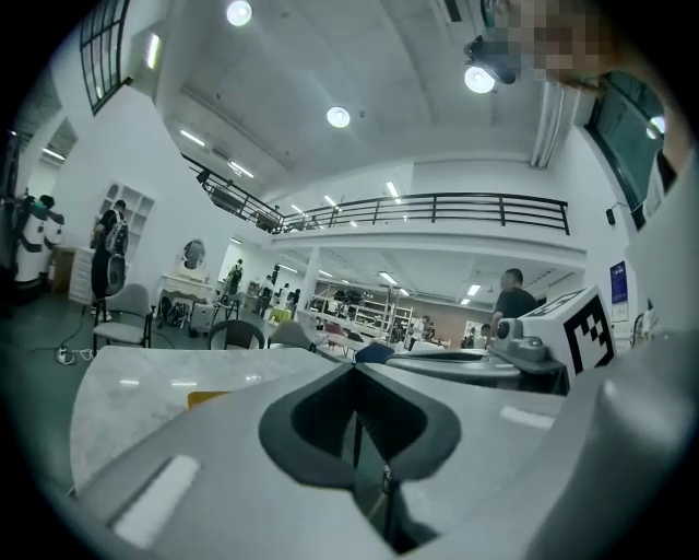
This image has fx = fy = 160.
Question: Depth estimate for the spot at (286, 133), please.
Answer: The camera is 160.4in from the spot at (286, 133).

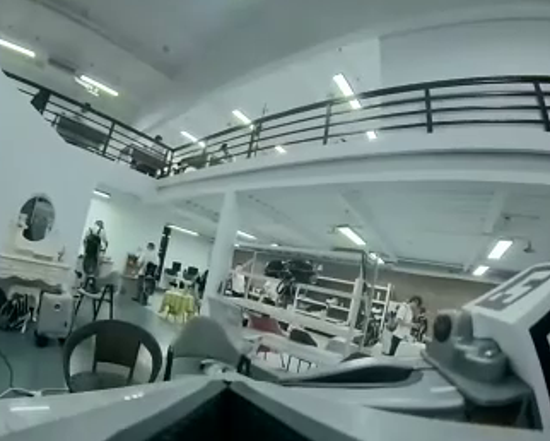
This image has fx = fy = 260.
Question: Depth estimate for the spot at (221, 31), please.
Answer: The camera is 185.2in from the spot at (221, 31).

